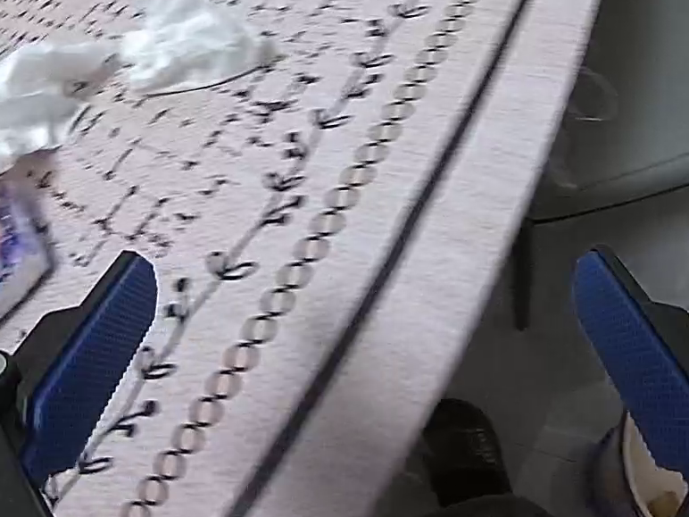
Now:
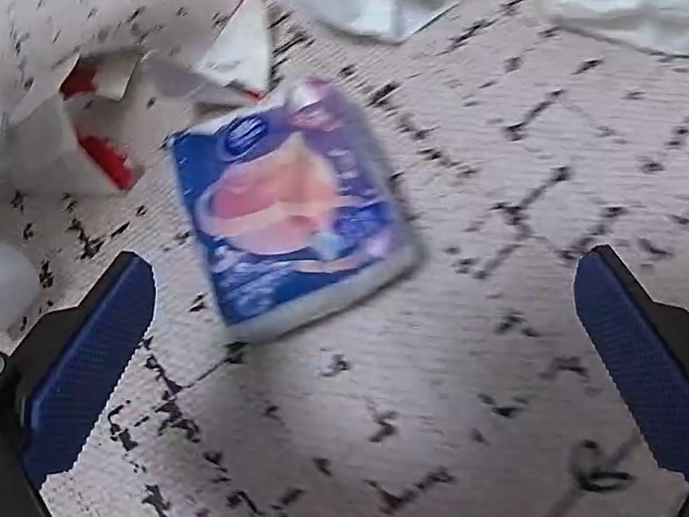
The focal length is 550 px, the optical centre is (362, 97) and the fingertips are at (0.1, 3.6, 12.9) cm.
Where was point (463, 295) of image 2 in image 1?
[77, 277]
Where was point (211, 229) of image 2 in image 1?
out of view
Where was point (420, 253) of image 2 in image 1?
[53, 261]
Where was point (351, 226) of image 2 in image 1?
[5, 250]
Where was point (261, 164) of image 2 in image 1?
out of view
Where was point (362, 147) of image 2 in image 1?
[20, 211]
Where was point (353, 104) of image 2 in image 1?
[24, 190]
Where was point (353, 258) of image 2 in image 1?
[7, 267]
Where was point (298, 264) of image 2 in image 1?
out of view
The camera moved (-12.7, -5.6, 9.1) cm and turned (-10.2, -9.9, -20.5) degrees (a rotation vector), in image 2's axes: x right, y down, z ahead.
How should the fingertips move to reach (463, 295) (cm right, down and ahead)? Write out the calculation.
Same point in image 1: (77, 277)
Lens distortion: too large to triangulate
Depth ≈ 14.2 cm
Right of the camera ≈ 2.8 cm
Down from the camera ≈ 5.4 cm
Offset = (right, down, depth) - fingertips = (2.8, 5.4, 14.2) - (0.1, 3.6, 12.9) = (2.7, 1.8, 1.3) cm
Would the fingertips close on that exact spot? no
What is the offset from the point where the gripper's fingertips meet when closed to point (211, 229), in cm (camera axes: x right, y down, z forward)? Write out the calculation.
Same point in image 1: out of view, so can't triangulate
Depth ≈ 14.2 cm
Right of the camera ≈ -4.1 cm
Down from the camera ≈ 3.6 cm
Offset = (right, down, depth) - fingertips = (-4.1, 3.6, 14.2) - (0.1, 3.6, 12.9) = (-4.2, 0.0, 1.3) cm
Would the fingertips close on that exact spot? maybe
